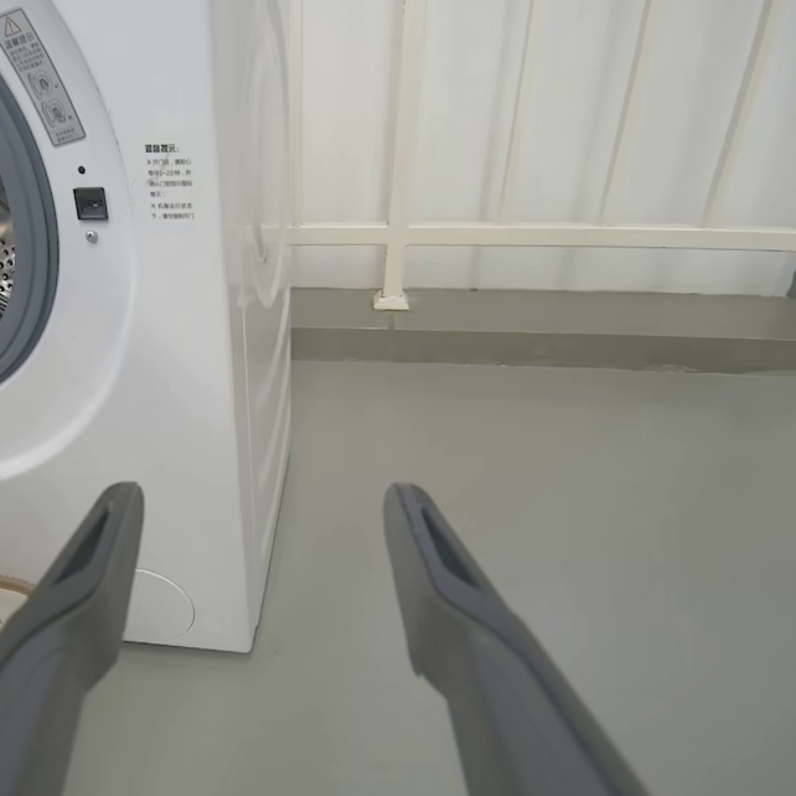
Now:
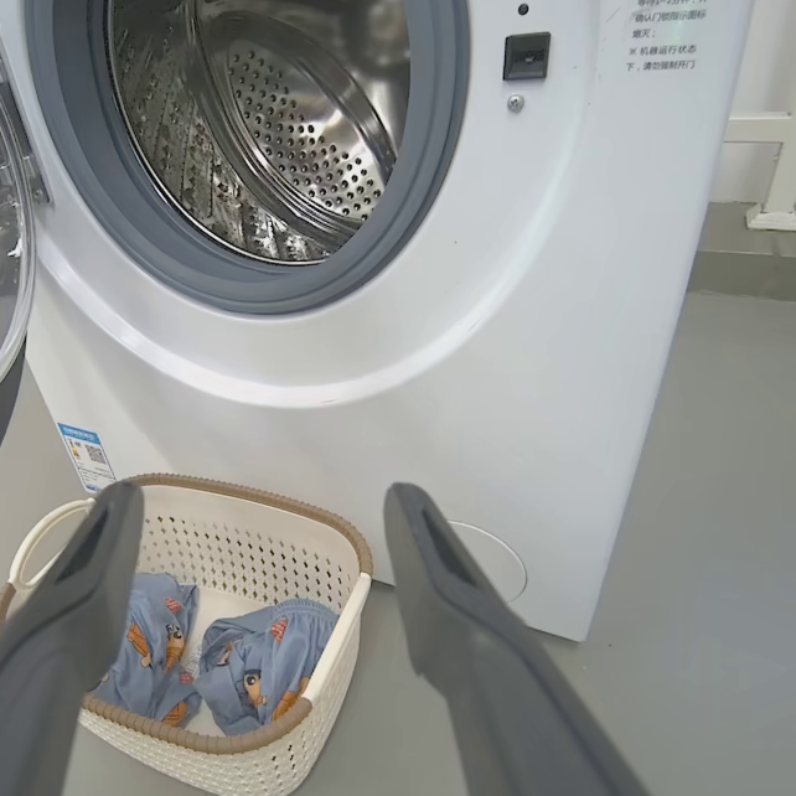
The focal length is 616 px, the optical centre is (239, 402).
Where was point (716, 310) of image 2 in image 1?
[355, 373]
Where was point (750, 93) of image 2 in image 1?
[365, 207]
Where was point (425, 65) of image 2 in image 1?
[20, 206]
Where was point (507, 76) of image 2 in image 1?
[81, 217]
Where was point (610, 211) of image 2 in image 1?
[167, 313]
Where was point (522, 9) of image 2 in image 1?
[81, 170]
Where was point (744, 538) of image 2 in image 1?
[366, 545]
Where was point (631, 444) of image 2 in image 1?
[226, 483]
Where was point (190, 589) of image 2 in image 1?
out of view
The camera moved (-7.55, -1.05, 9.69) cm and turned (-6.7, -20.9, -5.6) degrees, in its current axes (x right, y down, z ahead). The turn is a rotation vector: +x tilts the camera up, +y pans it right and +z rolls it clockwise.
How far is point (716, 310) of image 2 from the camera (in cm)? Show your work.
In image 1: (355, 373)
Lens distortion: too large to triangulate
Depth ~ 88.5 cm
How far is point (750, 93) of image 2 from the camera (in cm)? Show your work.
In image 1: (365, 207)
Lens distortion: too large to triangulate
Depth ~ 85.0 cm
